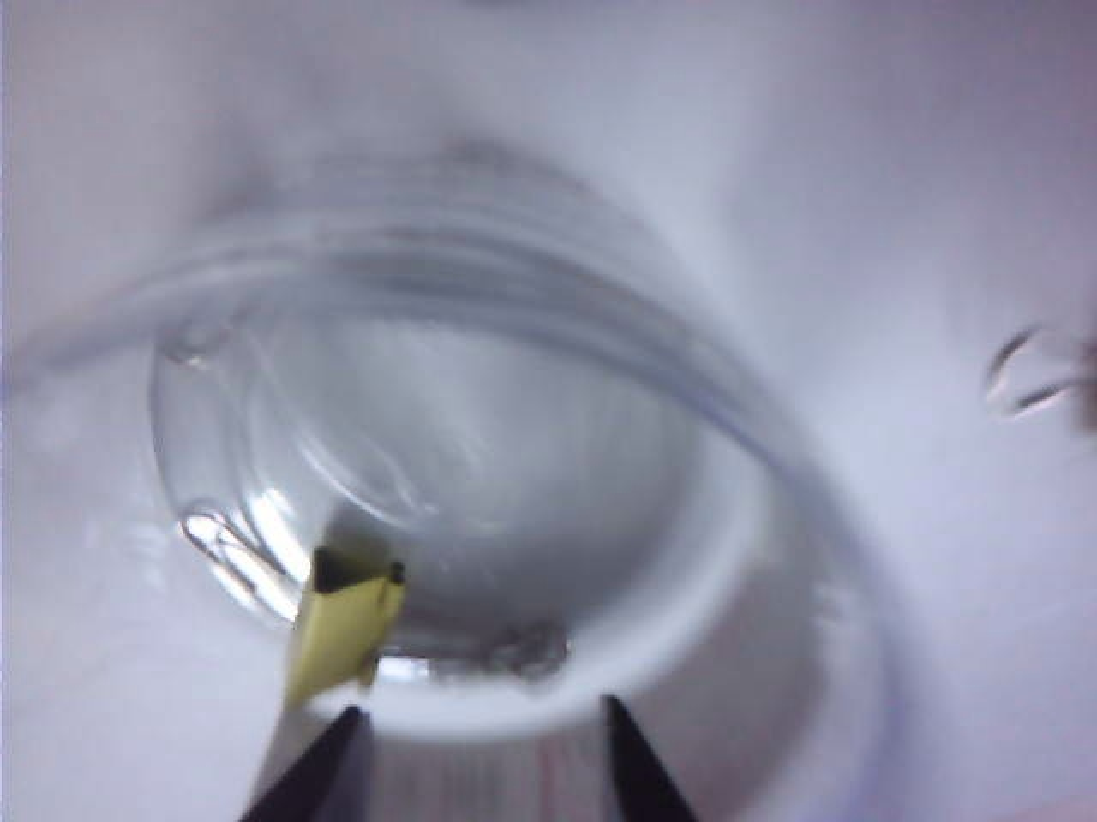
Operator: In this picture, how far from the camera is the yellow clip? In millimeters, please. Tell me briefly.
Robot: From where the picture was taken, the yellow clip is about 128 millimeters away.
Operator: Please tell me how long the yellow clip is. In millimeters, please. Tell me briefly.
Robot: The real-world length of the yellow clip comes to approximately 23 millimeters.
